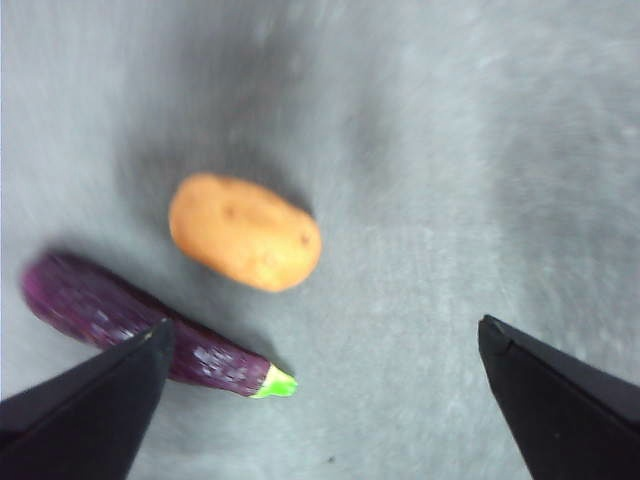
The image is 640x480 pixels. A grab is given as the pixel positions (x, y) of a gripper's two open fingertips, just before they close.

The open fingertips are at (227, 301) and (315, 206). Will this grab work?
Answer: Yes

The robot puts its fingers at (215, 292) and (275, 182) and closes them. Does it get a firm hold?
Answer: Yes

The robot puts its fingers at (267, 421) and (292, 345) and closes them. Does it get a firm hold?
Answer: Yes

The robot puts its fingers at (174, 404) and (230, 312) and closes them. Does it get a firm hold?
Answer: Yes

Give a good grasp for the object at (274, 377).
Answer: [[215, 407], [252, 330]]

